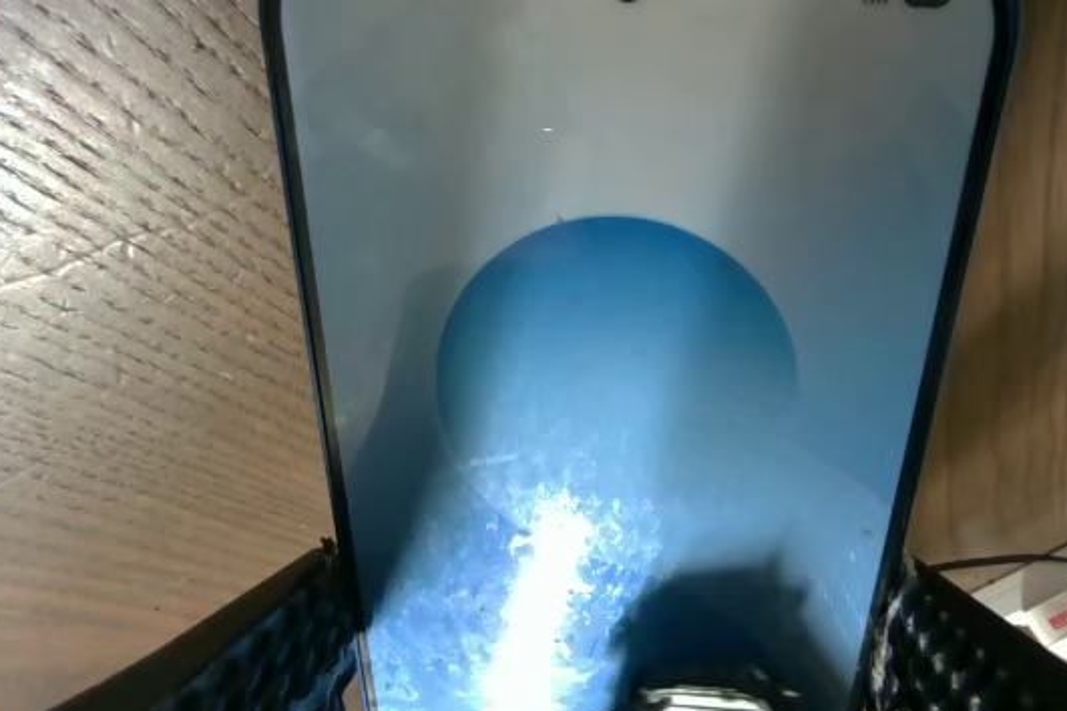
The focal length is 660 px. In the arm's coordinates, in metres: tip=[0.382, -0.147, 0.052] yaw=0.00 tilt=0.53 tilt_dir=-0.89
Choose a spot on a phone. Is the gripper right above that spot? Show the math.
Phone: pixel (635, 197)
Spot straight below the gripper: (613, 592)
Error right in the image ≈ 0.010 m
Error up in the image ≈ 0.052 m
Image right, in the arm's axes = (cos(yaw), sin(yaw)) = (cos(0.00), sin(0.00)) = (1.000, 0.000)
Image up, in the arm's axes = (-sin(yaw), cos(yaw)) = (0.000, 1.000)
Move = error right × image right + error up × image up = 0.010 × (1.000, 0.000) + 0.052 × (0.000, 1.000) = (0.010, 0.052) m
Goal = tip + move = (0.382, -0.147) + (0.010, 0.052) = (0.392, -0.095) m
Length of the move = √(0.010² + 0.052²) = 0.053 m
Lined up (within 0.02 m)? 0.053 ≥ 0.02, so no
